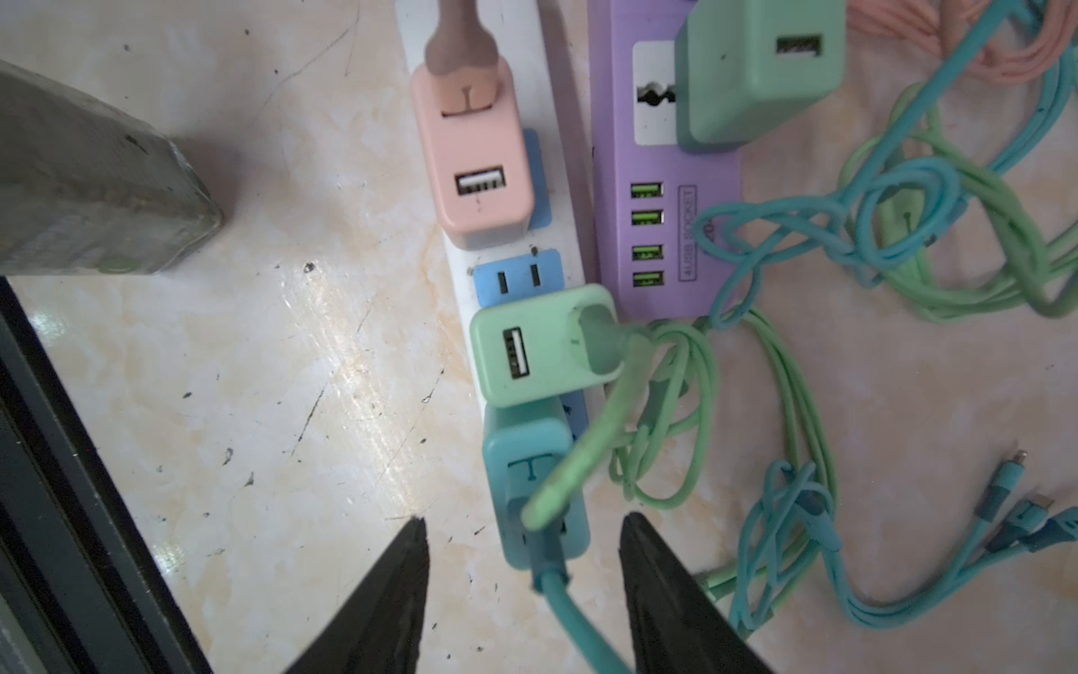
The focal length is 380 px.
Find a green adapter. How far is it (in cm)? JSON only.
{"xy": [758, 52], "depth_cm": 9.5}
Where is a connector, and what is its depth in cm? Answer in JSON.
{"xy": [473, 144], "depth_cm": 9.5}
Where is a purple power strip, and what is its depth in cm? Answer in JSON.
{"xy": [668, 286], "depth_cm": 14.6}
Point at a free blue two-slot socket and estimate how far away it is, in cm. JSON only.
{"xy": [522, 277], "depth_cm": 14.4}
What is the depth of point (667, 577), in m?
0.071
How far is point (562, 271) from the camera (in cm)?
14.6
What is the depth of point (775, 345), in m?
0.177
